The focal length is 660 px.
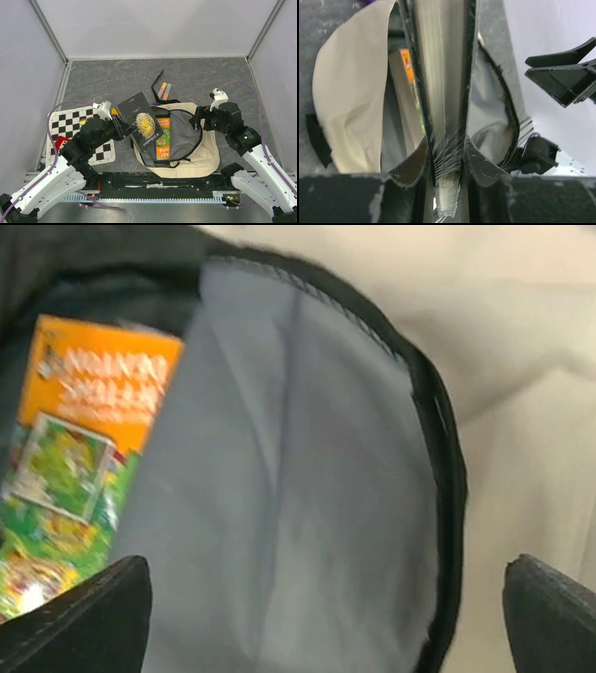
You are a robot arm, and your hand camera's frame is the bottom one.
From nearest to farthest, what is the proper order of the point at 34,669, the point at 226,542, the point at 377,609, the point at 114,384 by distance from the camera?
the point at 34,669, the point at 377,609, the point at 226,542, the point at 114,384

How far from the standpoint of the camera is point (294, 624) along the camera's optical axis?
0.221m

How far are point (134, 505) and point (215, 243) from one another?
0.120 meters

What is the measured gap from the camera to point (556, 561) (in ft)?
0.794

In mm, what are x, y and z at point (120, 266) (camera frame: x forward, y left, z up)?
(348, 90, 92)

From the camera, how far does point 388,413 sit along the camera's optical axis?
226 millimetres

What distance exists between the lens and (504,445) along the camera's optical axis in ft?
0.849

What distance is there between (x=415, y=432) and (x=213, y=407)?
7.9 cm

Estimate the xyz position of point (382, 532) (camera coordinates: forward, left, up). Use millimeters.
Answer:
(218, -28, -28)

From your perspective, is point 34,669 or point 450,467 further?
point 450,467

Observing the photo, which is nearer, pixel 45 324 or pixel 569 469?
pixel 569 469

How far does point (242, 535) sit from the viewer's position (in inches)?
9.22

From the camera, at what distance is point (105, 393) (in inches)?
11.69

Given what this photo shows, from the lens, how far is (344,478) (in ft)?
0.739

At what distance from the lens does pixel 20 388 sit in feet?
1.138

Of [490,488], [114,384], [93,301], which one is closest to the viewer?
[490,488]

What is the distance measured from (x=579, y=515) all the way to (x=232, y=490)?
0.130 meters

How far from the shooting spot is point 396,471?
0.222 metres

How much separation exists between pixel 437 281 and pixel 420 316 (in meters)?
0.016

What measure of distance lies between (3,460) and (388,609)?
0.218 metres

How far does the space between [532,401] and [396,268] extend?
0.082 m

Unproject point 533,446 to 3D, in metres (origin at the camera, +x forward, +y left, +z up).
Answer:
(0.256, -0.093, 0.001)

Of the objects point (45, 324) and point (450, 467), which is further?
point (45, 324)
